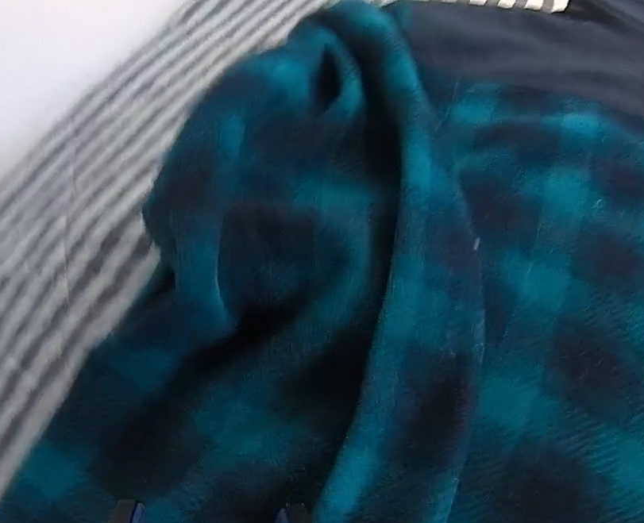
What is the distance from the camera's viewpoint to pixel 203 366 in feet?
0.527

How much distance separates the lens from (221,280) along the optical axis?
0.162 metres

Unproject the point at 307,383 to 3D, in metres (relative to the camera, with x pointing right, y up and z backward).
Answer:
(-0.004, -0.038, -0.149)

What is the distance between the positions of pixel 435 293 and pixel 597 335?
5.4cm

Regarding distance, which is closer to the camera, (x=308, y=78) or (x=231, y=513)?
(x=231, y=513)

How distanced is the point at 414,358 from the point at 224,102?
0.411ft

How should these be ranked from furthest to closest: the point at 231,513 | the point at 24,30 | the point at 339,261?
the point at 24,30 > the point at 339,261 > the point at 231,513

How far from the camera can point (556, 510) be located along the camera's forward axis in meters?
0.109

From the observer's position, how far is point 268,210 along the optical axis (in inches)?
6.85

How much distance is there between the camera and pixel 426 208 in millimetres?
171

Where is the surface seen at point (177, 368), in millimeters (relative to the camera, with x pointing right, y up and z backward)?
(-50, -37, -162)

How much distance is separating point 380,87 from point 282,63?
44 millimetres

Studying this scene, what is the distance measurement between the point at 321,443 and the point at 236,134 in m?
0.121

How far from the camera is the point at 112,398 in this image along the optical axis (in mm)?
160

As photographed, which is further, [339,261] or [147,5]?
[147,5]

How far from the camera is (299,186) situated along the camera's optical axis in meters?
0.188

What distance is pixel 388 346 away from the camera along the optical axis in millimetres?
142
